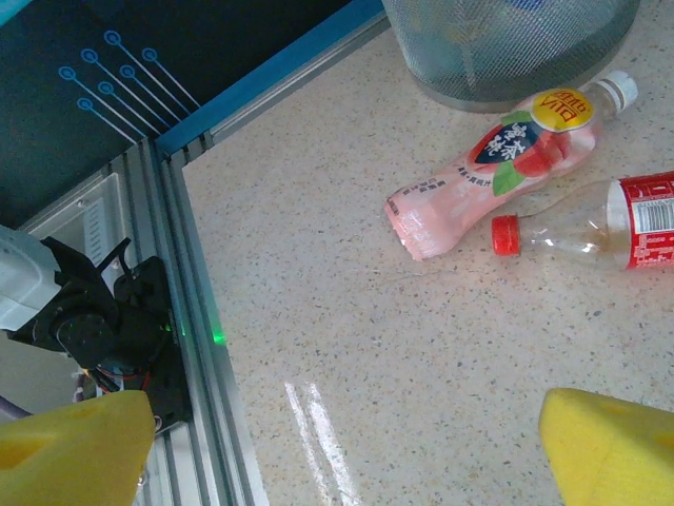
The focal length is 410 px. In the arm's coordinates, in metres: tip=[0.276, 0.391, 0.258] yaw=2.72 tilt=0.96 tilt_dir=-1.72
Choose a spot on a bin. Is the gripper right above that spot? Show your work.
Bin: pixel (506, 58)
Spot straight below the gripper: (463, 439)
Gap right in the picture ≈ 0.079 m
Gap up in the picture ≈ 0.274 m
Picture right, in the arm's axes = (cos(yaw), sin(yaw)) = (cos(2.72), sin(2.72)) = (-0.912, 0.409)
Picture up, in the arm's axes = (-sin(yaw), cos(yaw)) = (-0.409, -0.912)
Move = gap right · picture right + gap up · picture up = 0.079 · (-0.912, 0.409) + 0.274 · (-0.409, -0.912) = (-0.184, -0.218) m
Goal = tip + move = (0.276, 0.391) + (-0.184, -0.218) = (0.092, 0.173) m
Length of the move = √((-0.184)² + (-0.218)²) = 0.285 m
Lined up (within 0.02 m)? 0.285 ≥ 0.02, so no
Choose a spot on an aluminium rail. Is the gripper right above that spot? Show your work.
Aluminium rail: pixel (201, 349)
Spot straight below the gripper: (463, 439)
Gap right in the picture ≈ -0.253 m
Gap up in the picture ≈ 0.090 m
Picture right, in the arm's axes = (cos(yaw), sin(yaw)) = (cos(2.72), sin(2.72)) = (-0.912, 0.409)
Picture up, in the arm's axes = (-sin(yaw), cos(yaw)) = (-0.409, -0.912)
Move = gap right · picture right + gap up · picture up = -0.253 · (-0.912, 0.409) + 0.090 · (-0.409, -0.912) = (0.194, -0.186) m
Goal = tip + move = (0.276, 0.391) + (0.194, -0.186) = (0.470, 0.205) m
Length of the move = √(0.194² + (-0.186)²) = 0.269 m
Lined up (within 0.02 m)? 0.269 ≥ 0.02, so no
